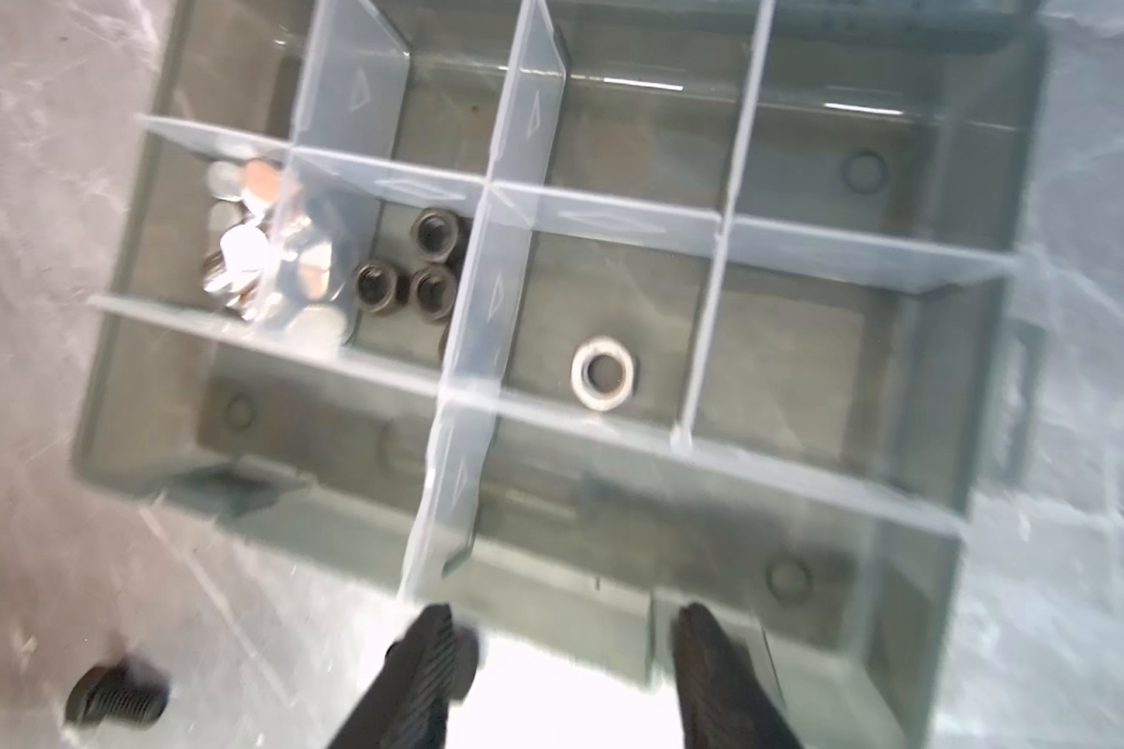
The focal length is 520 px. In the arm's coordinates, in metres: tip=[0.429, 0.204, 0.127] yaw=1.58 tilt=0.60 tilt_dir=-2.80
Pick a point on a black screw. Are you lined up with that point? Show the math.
Black screw: pixel (107, 694)
Where the gripper would land if lowered vertically: (621, 501)
Error right in the image ≈ -0.227 m
Error up in the image ≈ -0.084 m
Image right, in the arm's axes = (cos(yaw), sin(yaw)) = (cos(1.58), sin(1.58)) = (-0.009, 1.000)
Image up, in the arm's axes = (-sin(yaw), cos(yaw)) = (-1.000, -0.009)
Move = error right × image right + error up × image up = -0.227 × (-0.009, 1.000) + (-0.084) × (-1.000, -0.009) = (0.086, -0.226) m
Target = tip + move = (0.429, 0.204) + (0.086, -0.226) = (0.515, -0.022) m
Distance to move = √(0.086² + (-0.226)²) = 0.242 m
Lined up (within 0.02 m)? 0.242 ≥ 0.02, so no
